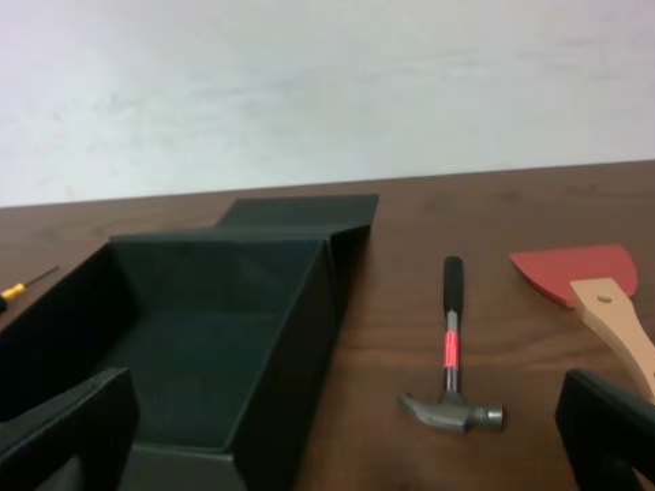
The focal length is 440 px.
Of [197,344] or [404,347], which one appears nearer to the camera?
[404,347]

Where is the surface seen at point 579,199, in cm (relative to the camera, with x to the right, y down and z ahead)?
(28.2, -5.1, 48.2)

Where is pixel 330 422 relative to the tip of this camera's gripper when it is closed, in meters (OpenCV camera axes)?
(-0.001, 0.081, 0.195)

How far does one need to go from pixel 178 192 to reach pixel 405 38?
39.7cm

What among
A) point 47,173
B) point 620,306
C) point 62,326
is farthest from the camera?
point 47,173

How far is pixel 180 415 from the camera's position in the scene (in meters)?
0.310

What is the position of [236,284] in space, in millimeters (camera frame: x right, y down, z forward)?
(-75, 32, 371)

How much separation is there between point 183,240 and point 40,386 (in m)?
0.145

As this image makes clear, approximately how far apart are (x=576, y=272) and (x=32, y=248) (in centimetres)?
63.7

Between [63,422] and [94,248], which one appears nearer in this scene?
[63,422]

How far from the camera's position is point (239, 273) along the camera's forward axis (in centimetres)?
36.3

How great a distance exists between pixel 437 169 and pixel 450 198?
0.078m

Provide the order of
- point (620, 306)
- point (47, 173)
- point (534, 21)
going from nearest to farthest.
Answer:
point (620, 306) → point (534, 21) → point (47, 173)

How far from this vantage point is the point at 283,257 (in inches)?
13.40

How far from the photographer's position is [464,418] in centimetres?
26.3

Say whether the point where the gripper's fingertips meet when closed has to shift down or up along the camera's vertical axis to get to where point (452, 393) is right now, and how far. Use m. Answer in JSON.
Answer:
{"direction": "down", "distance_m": 0.060}

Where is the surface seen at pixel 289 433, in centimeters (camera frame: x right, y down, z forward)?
(-2.1, 10.4, 24.7)

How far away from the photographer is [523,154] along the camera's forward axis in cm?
56.4

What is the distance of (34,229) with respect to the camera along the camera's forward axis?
64.4 centimetres

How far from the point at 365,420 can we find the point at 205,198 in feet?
1.489

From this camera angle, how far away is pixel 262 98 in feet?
1.906

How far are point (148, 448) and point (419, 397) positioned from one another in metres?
0.174

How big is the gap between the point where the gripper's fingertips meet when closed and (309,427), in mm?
207

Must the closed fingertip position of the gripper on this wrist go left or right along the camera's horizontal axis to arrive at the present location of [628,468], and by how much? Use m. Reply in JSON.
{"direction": "right", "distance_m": 0.047}

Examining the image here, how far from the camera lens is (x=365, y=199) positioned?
558 mm

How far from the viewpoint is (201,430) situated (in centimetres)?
29.6
